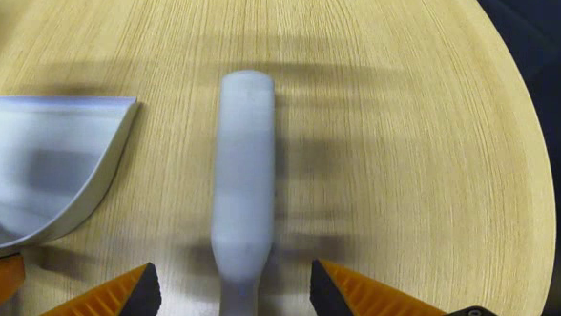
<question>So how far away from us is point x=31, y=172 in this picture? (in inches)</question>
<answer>7.0 in</answer>
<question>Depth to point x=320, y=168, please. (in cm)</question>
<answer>20.6 cm</answer>
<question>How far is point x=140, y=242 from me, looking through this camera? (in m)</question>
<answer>0.177 m</answer>
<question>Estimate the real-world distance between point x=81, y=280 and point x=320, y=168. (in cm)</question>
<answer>18.8 cm</answer>
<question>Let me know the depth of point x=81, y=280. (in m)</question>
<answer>0.162 m</answer>
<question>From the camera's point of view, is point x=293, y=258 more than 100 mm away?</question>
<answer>yes</answer>
